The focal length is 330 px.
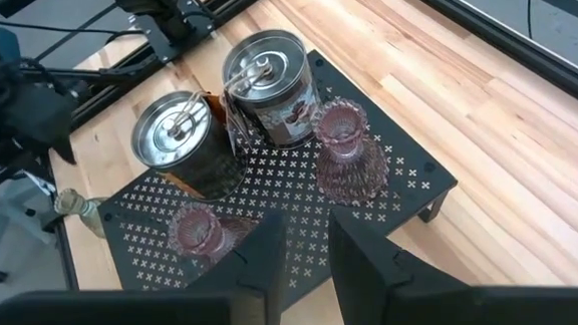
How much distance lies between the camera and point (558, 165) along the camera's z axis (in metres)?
0.398

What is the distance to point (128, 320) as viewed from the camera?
1.36 inches

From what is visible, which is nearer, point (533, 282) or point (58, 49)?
point (533, 282)

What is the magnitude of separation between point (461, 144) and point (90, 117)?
0.675 m

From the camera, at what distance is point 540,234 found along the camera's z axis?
0.372 metres

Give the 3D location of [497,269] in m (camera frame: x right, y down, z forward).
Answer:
(0.232, 0.119, 0.367)

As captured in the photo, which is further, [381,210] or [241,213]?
[241,213]

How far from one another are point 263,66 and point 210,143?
0.082 meters

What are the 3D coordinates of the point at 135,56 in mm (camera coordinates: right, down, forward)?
(-327, -226, 685)

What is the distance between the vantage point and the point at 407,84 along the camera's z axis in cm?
49.5

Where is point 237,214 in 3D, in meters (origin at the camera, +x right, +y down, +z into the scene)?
(-0.052, 0.052, 0.326)

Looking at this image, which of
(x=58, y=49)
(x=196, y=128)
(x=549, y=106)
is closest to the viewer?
(x=196, y=128)

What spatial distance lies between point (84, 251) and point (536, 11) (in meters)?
1.893

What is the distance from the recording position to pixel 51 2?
2.580m

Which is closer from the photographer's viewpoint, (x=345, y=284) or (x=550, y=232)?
(x=345, y=284)

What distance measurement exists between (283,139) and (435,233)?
0.738ft

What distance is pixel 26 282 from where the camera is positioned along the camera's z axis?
5.024 ft

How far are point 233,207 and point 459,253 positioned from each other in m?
0.267

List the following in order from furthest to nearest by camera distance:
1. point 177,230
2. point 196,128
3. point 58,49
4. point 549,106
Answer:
point 58,49, point 549,106, point 196,128, point 177,230

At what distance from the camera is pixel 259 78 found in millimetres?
280

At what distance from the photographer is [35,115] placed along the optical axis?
329mm

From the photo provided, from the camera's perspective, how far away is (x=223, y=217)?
32.8 cm

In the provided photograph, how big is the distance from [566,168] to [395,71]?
0.249 meters
